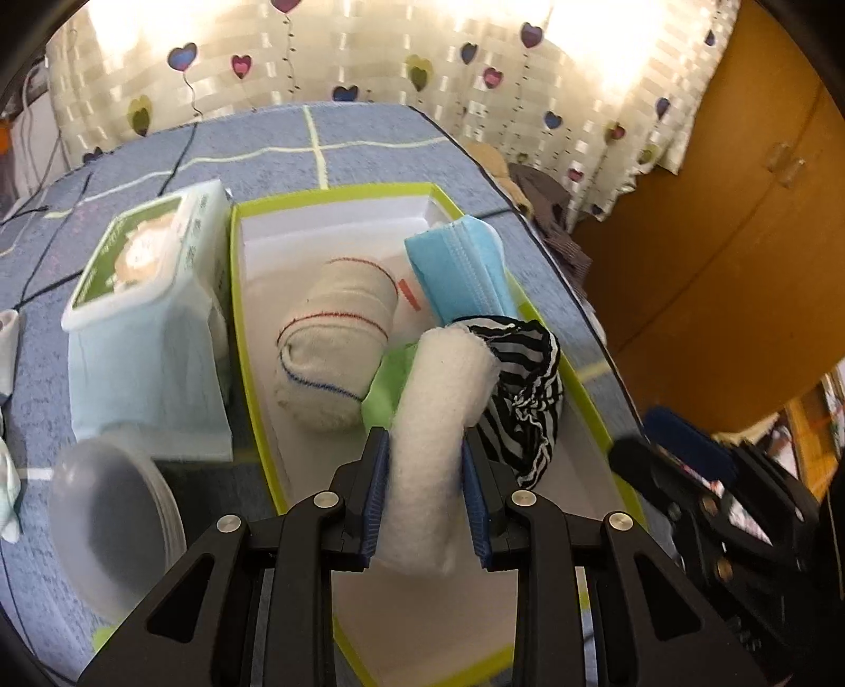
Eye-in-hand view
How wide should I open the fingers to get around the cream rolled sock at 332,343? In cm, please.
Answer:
4.4cm
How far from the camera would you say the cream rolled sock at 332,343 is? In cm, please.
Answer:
12.4cm
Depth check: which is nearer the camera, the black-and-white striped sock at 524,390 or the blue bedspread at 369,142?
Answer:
the black-and-white striped sock
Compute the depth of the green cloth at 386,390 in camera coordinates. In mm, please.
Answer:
129mm
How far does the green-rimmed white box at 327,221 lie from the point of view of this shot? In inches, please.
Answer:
8.4in
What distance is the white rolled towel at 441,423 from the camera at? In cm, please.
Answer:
11.2cm
